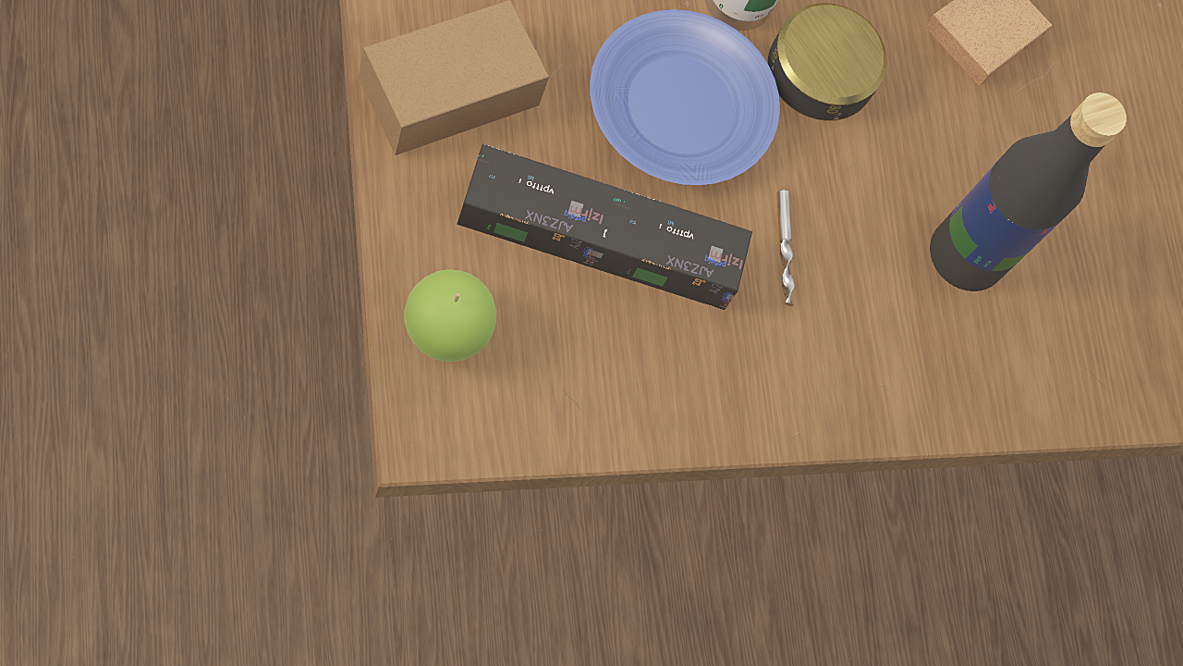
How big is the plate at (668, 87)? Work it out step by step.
Actual size ≈ 14.2 cm
Opposite edges: (601, 48), (768, 146)
Apparent size = √((768 − 601)² + (146 − 48)²) = 194 px
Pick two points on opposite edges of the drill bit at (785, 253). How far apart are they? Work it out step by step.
Actual size ≈ 8.9 cm
Opposite edges: (782, 189), (789, 305)
Apparent size = √((789 − 782)² + (305 − 189)²) = 116 px
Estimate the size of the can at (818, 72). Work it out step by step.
Actual size ≈ 8.8 cm
Opposite edges: (794, 109), (858, 14)
Apparent size = √((858 − 794)² + (109 − 14)²) = 115 px
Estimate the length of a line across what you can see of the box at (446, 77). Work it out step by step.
Actual size ≈ 12.2 cm
Opposite edges: (371, 104), (534, 47)
Apparent size = √((534 − 371)² + (104 − 47)²) = 173 px
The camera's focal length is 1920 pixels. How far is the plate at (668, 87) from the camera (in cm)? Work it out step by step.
Depth = focal length × actual size / apparent size = 1920 × 14.2 / 194 = 140.5 cm
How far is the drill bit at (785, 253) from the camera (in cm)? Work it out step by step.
Depth = focal length × actual size / apparent size = 1920 × 8.9 / 116 = 147.3 cm
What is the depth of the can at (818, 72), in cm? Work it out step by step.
Depth = focal length × actual size / apparent size = 1920 × 8.8 / 115 = 146.9 cm
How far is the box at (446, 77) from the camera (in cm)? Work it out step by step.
Depth = focal length × actual size / apparent size = 1920 × 12.2 / 173 = 135.4 cm
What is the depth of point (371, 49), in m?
1.335
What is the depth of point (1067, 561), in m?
2.346
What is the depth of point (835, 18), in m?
1.431
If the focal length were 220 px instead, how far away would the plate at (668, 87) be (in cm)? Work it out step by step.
Depth = focal length × actual size / apparent size = 220 × 14.2 / 194 = 16.1 cm
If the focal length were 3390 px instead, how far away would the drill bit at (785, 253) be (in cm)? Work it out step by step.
Depth = focal length × actual size / apparent size = 3390 × 8.9 / 116 = 260.1 cm
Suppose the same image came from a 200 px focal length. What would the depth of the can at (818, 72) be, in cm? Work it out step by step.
Depth = focal length × actual size / apparent size = 200 × 8.8 / 115 = 15.3 cm
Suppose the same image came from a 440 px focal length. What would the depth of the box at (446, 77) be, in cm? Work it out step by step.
Depth = focal length × actual size / apparent size = 440 × 12.2 / 173 = 31.0 cm
